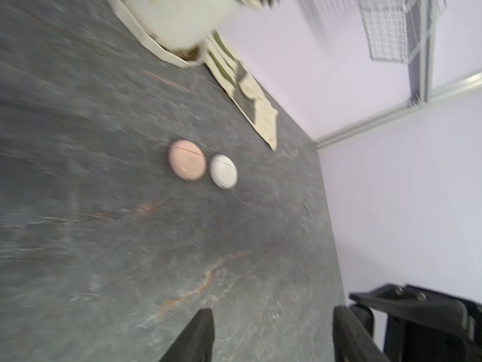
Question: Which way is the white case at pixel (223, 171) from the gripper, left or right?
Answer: Left

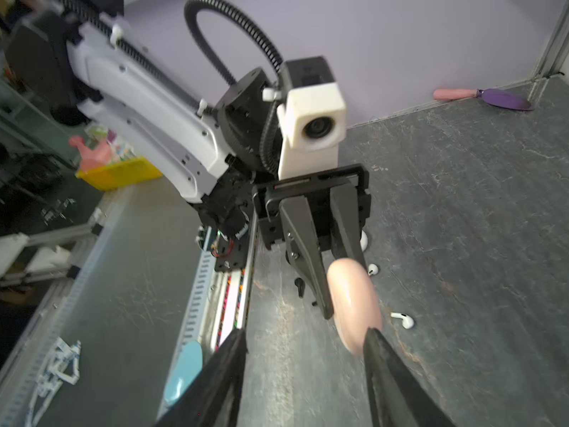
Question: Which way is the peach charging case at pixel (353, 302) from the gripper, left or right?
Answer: Right

